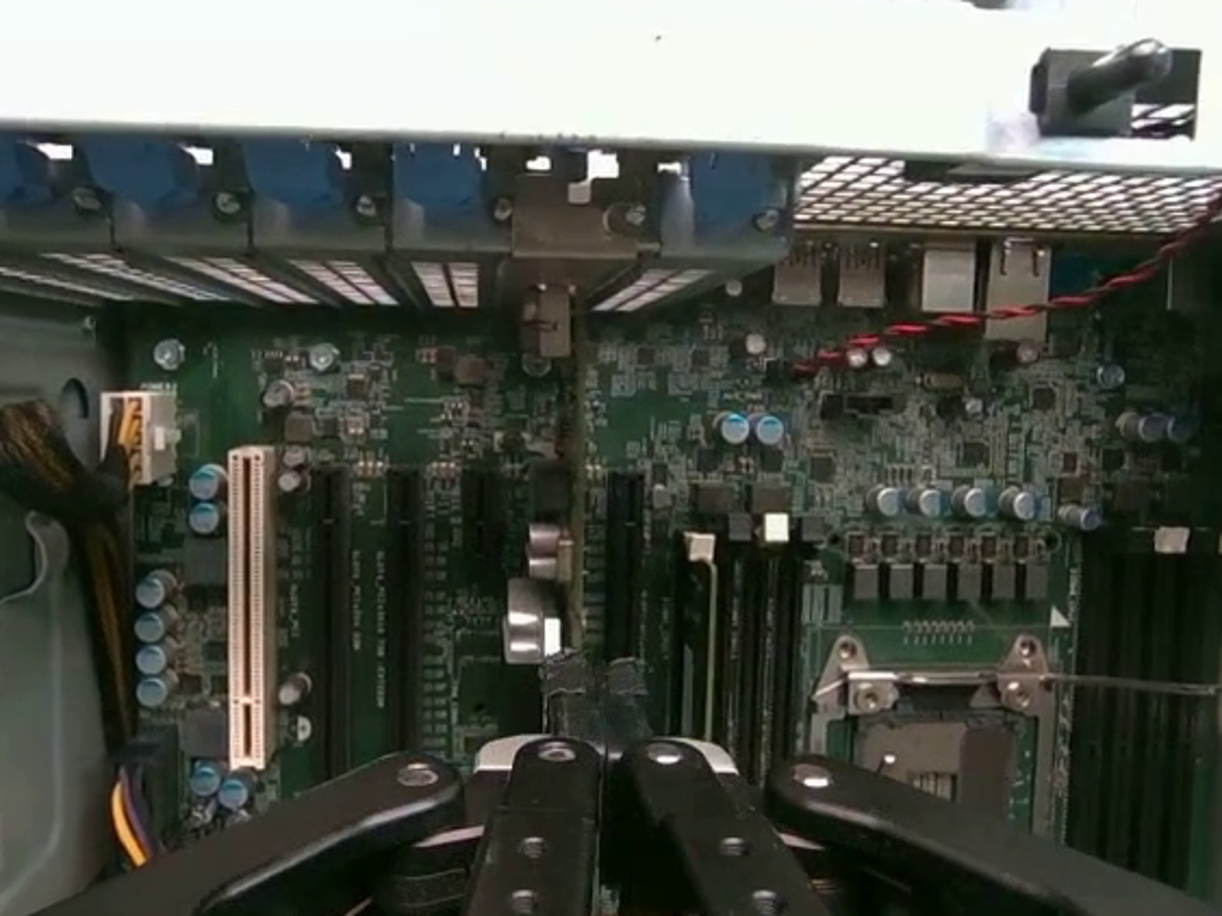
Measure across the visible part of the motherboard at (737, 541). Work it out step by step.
Physical size ≈ 27.7 cm
Edge pixels: (137, 540), (1087, 542)
Apparent size = √((1087 − 137)² + (542 − 540)²) = 950 px
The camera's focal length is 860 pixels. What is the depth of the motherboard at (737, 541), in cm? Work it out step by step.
Depth = focal length × physical size ÷ apparent size = 860 × 27.7 ÷ 950 = 25.1 cm
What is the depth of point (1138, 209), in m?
0.19
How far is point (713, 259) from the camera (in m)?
0.14
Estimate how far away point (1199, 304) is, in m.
0.23
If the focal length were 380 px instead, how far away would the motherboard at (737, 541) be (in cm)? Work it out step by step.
Depth = focal length × physical size ÷ apparent size = 380 × 27.7 ÷ 950 = 11.1 cm
